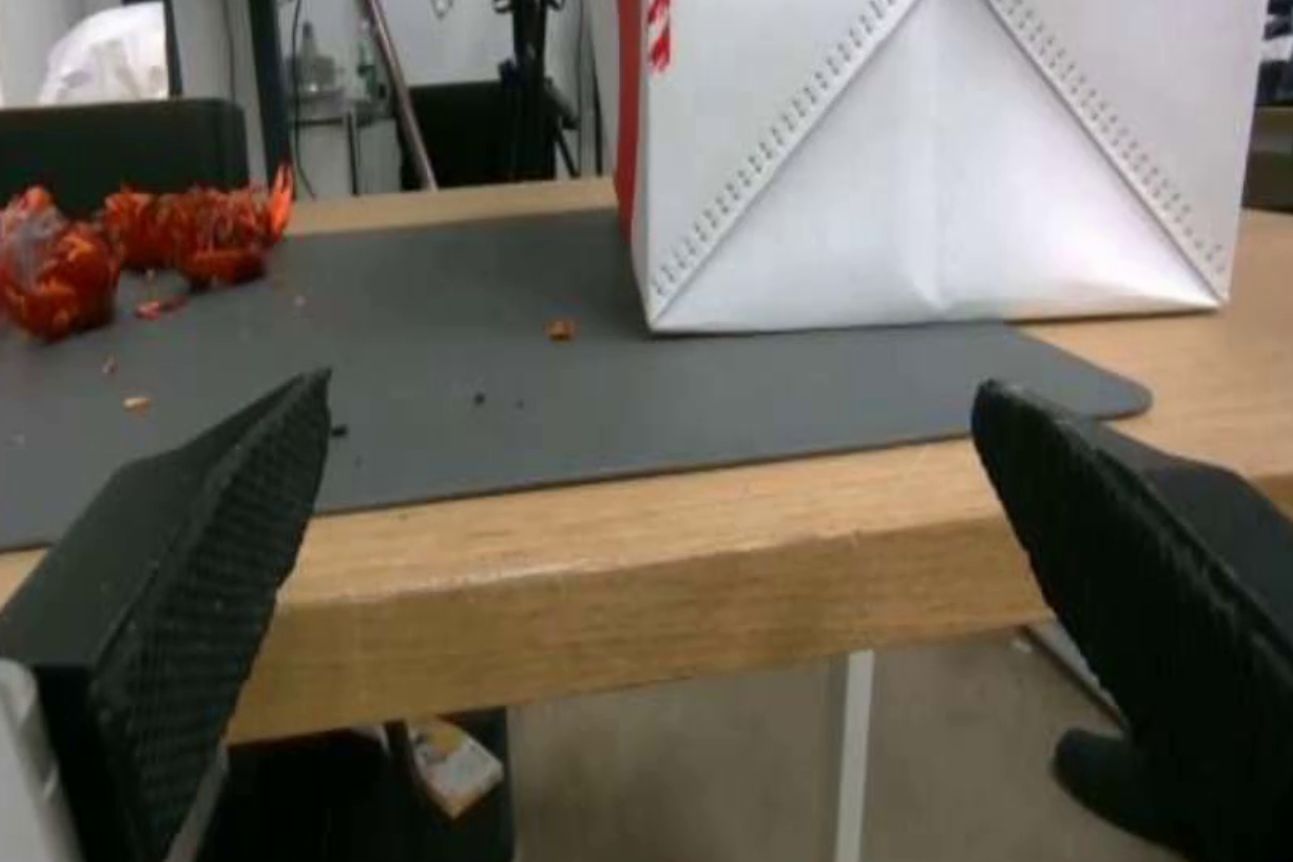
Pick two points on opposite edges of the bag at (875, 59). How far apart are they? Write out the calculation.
True span ≈ 19.7 cm
Endpoints: (640, 59), (1258, 59)
Span in the image = 1258 - 640 = 618 px
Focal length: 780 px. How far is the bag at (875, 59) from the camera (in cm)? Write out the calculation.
Depth = focal length × true span / span in the image = 780 × 19.7 / 618 = 24.9 cm
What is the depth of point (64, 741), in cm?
6.7
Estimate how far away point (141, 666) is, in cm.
7.1
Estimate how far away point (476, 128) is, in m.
2.82
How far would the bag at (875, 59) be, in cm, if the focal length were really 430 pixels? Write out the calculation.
Depth = focal length × true span / span in the image = 430 × 19.7 / 618 = 13.7 cm
